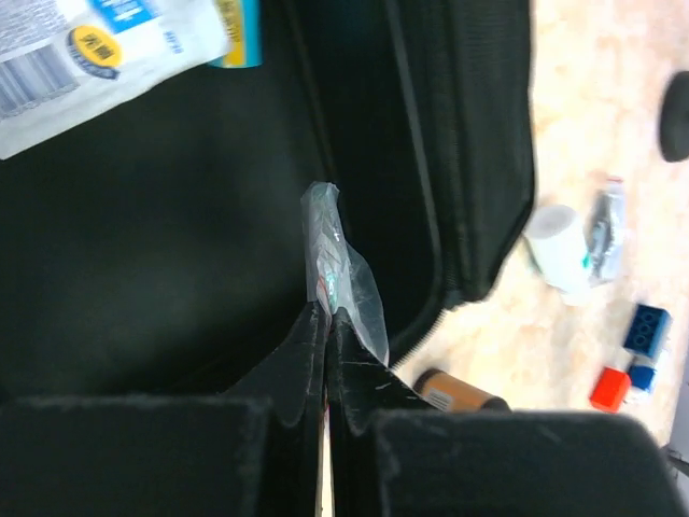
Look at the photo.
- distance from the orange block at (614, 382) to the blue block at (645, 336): 82 mm
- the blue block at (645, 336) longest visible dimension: 65 mm
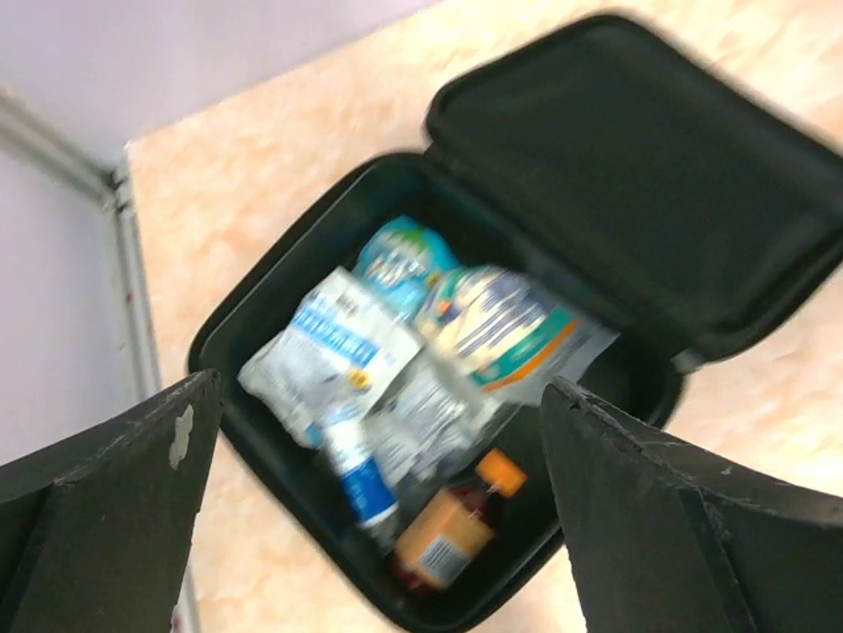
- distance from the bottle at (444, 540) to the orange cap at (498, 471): 54 mm
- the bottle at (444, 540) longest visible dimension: 101 mm
